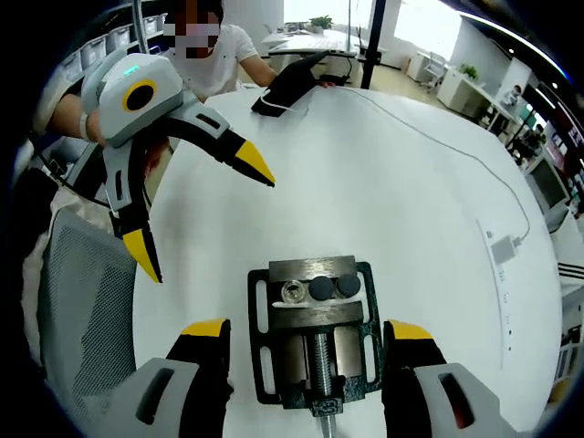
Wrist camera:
**Locate any vials with one point.**
[318, 289]

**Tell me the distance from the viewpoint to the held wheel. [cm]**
No held wheel in view, so I can't say.

**Is pixel [364, 247] less than 40 cm away from where the picture was taken? Answer yes or no.**
yes

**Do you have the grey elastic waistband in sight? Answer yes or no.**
no

**I'm wondering how far pixel [359, 276] is from pixel [323, 224]. [cm]**
about 7.7 cm

